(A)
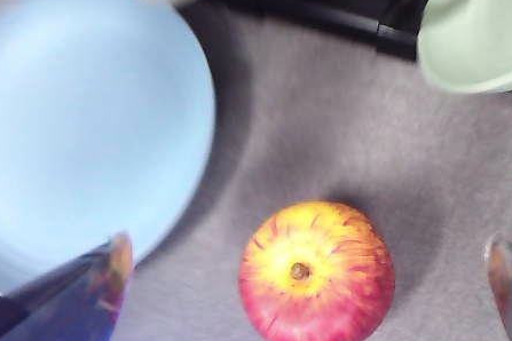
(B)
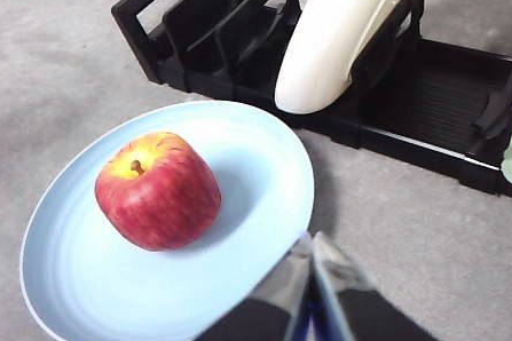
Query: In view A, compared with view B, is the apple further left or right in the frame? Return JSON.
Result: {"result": "right"}
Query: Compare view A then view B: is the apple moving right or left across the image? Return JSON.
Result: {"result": "left"}
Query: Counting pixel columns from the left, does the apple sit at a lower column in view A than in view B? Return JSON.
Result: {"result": "no"}
